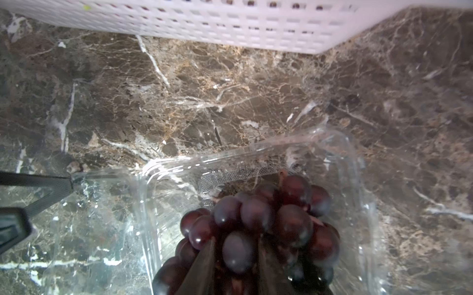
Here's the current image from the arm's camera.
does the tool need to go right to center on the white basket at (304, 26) Yes
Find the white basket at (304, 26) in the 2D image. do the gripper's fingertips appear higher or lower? Lower
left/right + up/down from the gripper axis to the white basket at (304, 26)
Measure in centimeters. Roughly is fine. Right: 4 centimeters / up: 11 centimeters
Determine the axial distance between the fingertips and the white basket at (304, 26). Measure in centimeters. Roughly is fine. 5 centimeters
